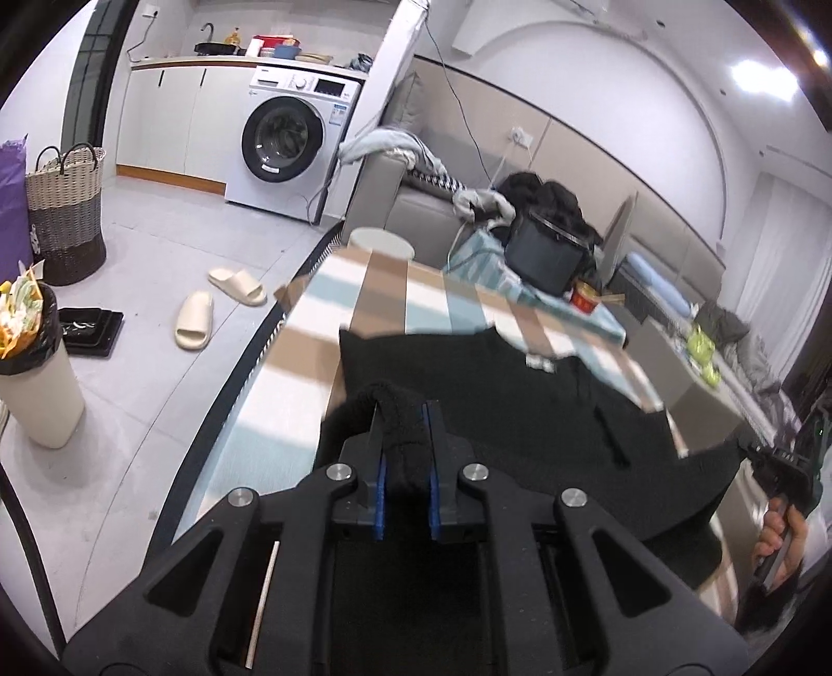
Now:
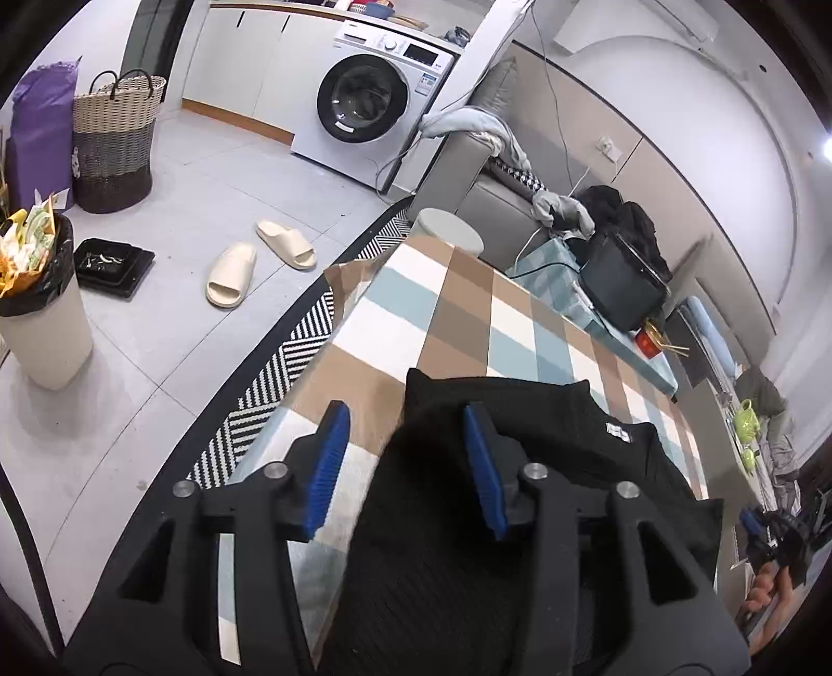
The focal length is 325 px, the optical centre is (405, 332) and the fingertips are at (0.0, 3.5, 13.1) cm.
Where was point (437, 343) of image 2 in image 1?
[362, 317]
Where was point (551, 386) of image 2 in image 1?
[464, 336]
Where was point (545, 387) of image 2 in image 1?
[457, 334]
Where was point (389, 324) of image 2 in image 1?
[324, 311]
